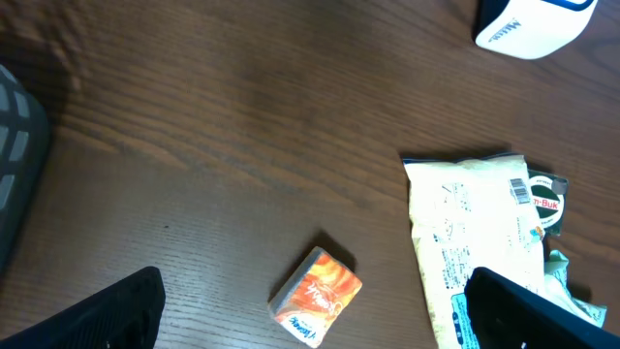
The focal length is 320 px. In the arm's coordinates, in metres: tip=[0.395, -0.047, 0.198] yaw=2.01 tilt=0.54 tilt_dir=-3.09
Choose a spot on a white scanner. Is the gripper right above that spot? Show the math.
White scanner: at (528, 27)
Spot straight below the gripper: (262, 218)
Error right in the picture ≈ 0.247 m
Error up in the picture ≈ 0.187 m
Picture right, in the arm's axes = (cos(yaw), sin(yaw)) = (cos(2.01), sin(2.01)) = (-0.425, 0.905)
Picture up, in the arm's axes = (-sin(yaw), cos(yaw)) = (-0.905, -0.425)
Move = error right × picture right + error up × picture up = 0.247 × (-0.425, 0.905) + 0.187 × (-0.905, -0.425) = (-0.274, 0.144) m
New position = tip + move = (0.395, -0.047) + (-0.274, 0.144) = (0.121, 0.097) m
Distance to move = √((-0.274)² + 0.144²) = 0.310 m
Lined up (within 0.02 m)? 0.310 ≥ 0.02, so no
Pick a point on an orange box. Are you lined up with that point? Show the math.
Orange box: at (322, 287)
Spot straight below the gripper: (262, 218)
Error right in the picture ≈ 0.052 m
Error up in the picture ≈ -0.057 m
Picture right, in the arm's axes = (cos(yaw), sin(yaw)) = (cos(2.01), sin(2.01)) = (-0.425, 0.905)
Picture up, in the arm's axes = (-sin(yaw), cos(yaw)) = (-0.905, -0.425)
Move = error right × picture right + error up × picture up = 0.052 × (-0.425, 0.905) + (-0.057) × (-0.905, -0.425) = (0.029, 0.071) m
New position = tip + move = (0.395, -0.047) + (0.029, 0.071) = (0.424, 0.024) m
Distance to move = √(0.029² + 0.071²) = 0.077 m
Lined up (within 0.02 m)? 0.077 ≥ 0.02, so no
